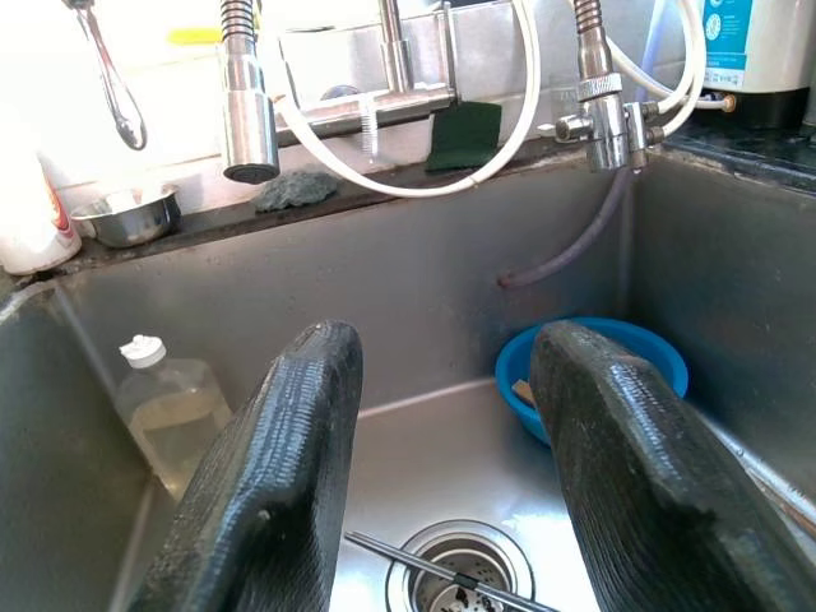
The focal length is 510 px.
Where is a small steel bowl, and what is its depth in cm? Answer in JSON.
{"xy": [129, 217], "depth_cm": 39.9}
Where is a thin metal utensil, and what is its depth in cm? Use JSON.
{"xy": [372, 545], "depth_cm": 40.9}
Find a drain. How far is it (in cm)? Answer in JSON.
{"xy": [468, 547], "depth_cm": 39.5}
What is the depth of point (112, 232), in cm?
40.4
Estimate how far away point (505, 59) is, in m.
0.461
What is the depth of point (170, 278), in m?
0.425
